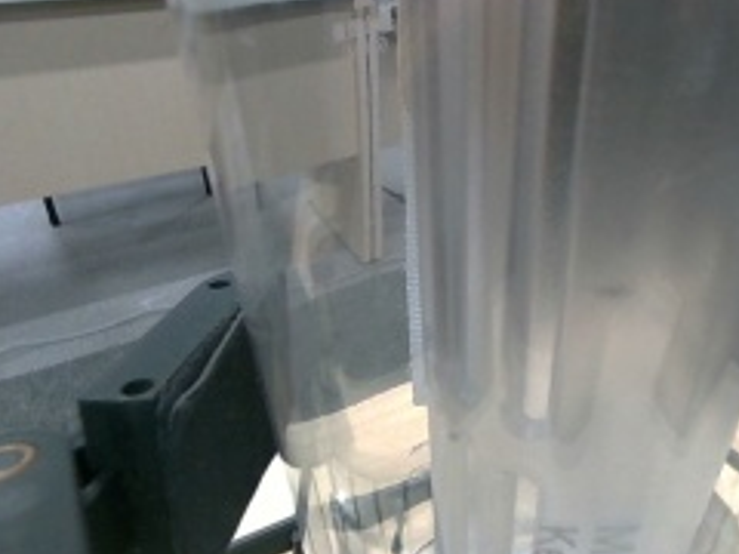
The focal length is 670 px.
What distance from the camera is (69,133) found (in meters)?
1.350

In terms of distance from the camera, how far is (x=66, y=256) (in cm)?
182.7

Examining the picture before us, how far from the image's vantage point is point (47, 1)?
1210mm

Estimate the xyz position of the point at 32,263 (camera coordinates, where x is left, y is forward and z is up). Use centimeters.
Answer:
(82.1, 180.6, 3.7)

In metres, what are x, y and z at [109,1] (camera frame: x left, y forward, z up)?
(0.453, 1.247, 0.488)

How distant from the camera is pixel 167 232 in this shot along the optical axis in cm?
190.3

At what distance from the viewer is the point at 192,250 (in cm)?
181.3

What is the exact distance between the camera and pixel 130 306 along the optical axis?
161.8 centimetres

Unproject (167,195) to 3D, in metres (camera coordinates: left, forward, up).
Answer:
(0.586, 2.097, 0.245)

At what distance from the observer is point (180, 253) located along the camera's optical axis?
180.7cm

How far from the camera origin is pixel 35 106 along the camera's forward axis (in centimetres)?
130.1

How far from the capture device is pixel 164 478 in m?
0.071
